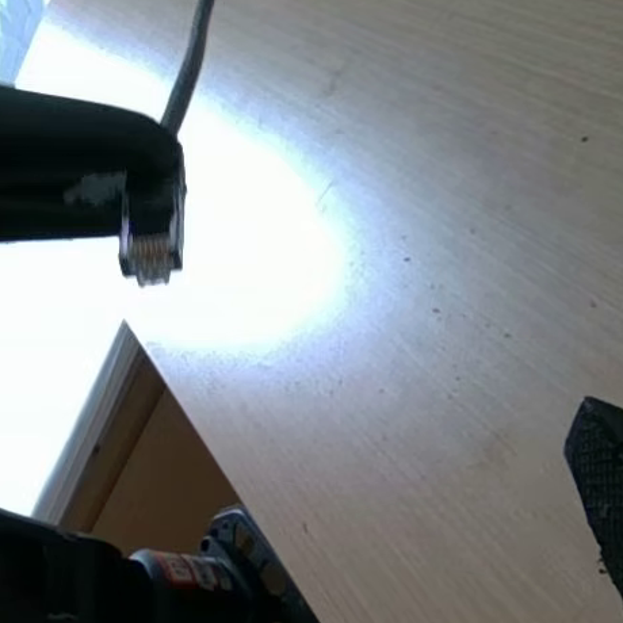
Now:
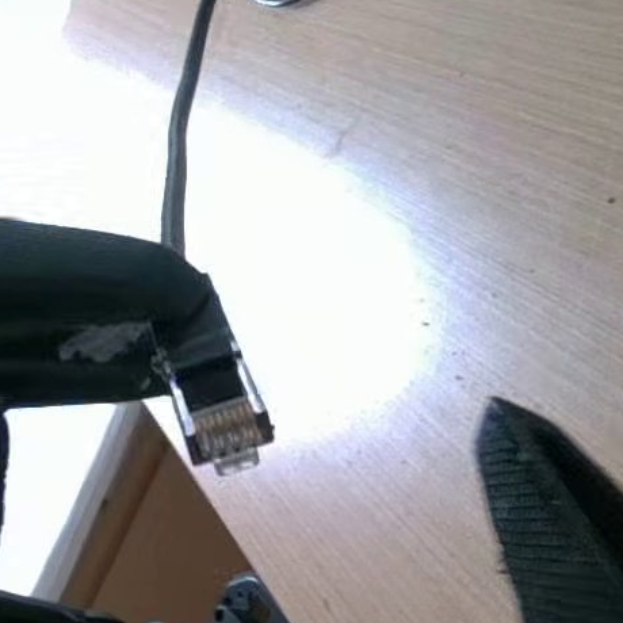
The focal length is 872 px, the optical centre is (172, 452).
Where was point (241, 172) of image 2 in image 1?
[237, 113]
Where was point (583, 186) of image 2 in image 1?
[559, 126]
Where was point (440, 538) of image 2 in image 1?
[413, 462]
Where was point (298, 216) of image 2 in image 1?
[290, 156]
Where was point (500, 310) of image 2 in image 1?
[477, 246]
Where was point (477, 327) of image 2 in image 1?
[455, 262]
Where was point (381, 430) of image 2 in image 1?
[361, 361]
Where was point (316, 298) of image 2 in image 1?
[304, 236]
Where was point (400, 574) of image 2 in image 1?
[374, 497]
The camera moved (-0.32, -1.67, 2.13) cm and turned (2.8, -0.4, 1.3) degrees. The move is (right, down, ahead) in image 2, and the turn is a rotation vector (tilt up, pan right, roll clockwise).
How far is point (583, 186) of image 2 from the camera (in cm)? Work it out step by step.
Same point in image 1: (559, 126)
Lens distortion: small
Corrected for the turn = (559, 126) rotated by (-2.8, 0.4, -1.3) degrees = (553, 164)
Shift in x = 553 - 583 = -30 px
Pixels from centre = 553 - 172 = 381 px
Depth = (focal length * move right - pixels from centre * move ahead) / shift = (872 * (-0.32) - 381 * 2.13) / (-30) = (-279.04 - 811.53) / (-30) = -1090.57 / (-30) = 36.4 cm
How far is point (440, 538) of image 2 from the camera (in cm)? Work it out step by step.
Same point in image 1: (413, 462)
Lens distortion: small
Corrected for the turn = (413, 462) rotated by (-2.8, 0.4, -1.3) degrees = (421, 499)
Shift in y = 499 - 538 = -39 px
Pixels from centre = 499 - 452 = 47 px
Depth = (focal length * move down - pixels from centre * move ahead) / shift = (872 * (-1.67) - 47 * 2.13) / (-39) = (-1456.24 - 100.11) / (-39) = -1556.35 / (-39) = 39.9 cm
